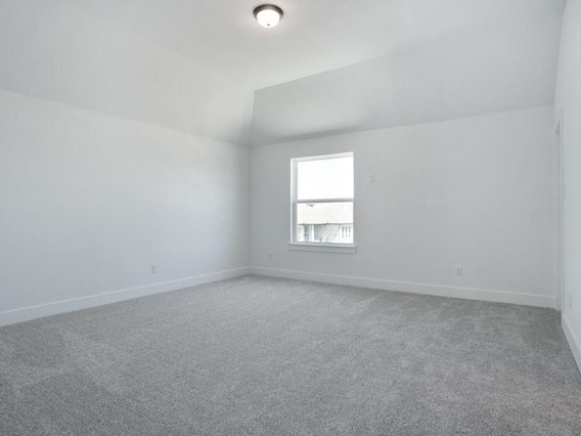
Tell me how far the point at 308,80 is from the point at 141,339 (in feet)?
11.4

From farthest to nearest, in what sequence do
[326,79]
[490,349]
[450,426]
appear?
[326,79] → [490,349] → [450,426]

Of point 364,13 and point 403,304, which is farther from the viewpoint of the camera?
point 403,304

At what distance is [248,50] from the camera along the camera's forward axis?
12.2 feet

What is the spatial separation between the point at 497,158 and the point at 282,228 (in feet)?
10.7

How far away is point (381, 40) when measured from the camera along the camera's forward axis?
347cm

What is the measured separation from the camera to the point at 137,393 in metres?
2.08

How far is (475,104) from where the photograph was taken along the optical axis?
13.5ft

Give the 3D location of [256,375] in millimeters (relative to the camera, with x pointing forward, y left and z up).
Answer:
(2307, 223, -1027)

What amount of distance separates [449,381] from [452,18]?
2968mm

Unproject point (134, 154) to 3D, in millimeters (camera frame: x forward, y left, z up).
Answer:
(4541, 1992, 818)

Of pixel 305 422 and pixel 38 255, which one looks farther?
pixel 38 255

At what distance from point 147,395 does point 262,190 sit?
4.37 metres

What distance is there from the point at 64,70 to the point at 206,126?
1987 millimetres

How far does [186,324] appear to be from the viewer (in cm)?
339

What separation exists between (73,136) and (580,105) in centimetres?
461

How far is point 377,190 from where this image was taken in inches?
196

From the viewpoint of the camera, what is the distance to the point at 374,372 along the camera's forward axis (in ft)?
7.62

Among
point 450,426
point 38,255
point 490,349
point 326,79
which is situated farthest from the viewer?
point 326,79

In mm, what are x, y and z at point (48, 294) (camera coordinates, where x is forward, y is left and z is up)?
(3751, 2543, -802)

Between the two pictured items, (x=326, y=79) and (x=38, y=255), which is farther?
(x=326, y=79)

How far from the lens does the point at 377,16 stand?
3055 millimetres

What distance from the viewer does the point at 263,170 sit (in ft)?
20.1
